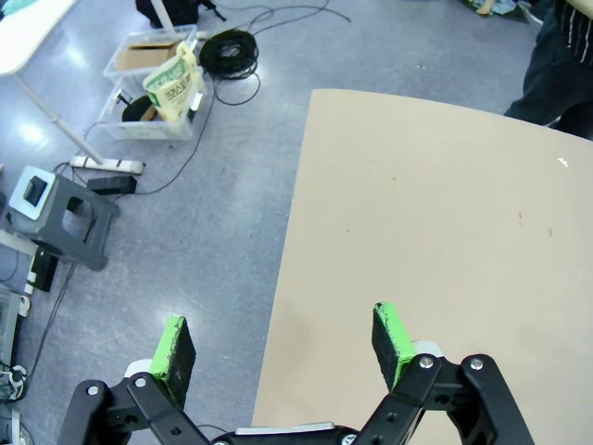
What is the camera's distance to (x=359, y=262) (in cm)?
40.1

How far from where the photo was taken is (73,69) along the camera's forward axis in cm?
204.8

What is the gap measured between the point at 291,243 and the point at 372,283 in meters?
0.111

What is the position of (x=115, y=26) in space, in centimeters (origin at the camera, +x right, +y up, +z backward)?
(-150.5, 166.9, -215.1)

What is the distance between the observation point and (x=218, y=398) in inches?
47.85

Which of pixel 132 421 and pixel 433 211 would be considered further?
pixel 433 211

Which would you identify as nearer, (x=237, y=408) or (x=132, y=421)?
(x=132, y=421)

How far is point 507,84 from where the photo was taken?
154.5 centimetres

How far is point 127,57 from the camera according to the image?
1.692 metres

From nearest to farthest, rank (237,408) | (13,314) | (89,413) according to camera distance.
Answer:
(89,413), (237,408), (13,314)

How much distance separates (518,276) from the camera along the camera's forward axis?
1.218ft

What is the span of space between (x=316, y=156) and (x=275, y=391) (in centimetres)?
30.8

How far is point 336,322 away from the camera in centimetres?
38.0

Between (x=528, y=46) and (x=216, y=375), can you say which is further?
(x=528, y=46)

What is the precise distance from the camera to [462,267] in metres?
0.385

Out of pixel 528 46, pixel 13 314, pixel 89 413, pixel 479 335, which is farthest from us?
pixel 528 46

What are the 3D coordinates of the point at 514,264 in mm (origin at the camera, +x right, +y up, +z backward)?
(289, -49, -378)

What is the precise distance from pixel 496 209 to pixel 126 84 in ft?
6.490

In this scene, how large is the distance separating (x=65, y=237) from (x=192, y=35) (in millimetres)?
1321

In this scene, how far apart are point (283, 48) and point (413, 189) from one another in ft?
5.547

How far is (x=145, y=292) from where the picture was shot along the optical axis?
140.4 cm

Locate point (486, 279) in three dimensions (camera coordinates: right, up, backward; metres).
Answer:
(0.242, -0.066, -0.376)

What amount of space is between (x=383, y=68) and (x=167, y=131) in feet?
3.904
